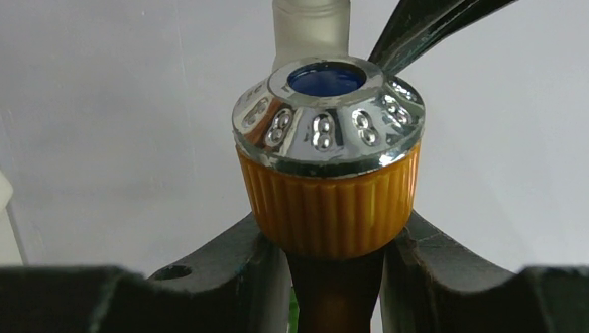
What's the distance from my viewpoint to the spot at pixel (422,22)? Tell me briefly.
The spot at pixel (422,22) sits about 155 mm away.
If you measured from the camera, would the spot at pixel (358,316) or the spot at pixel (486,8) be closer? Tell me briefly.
It's the spot at pixel (358,316).
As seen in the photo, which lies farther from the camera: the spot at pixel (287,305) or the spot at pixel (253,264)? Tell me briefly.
Probably the spot at pixel (287,305).
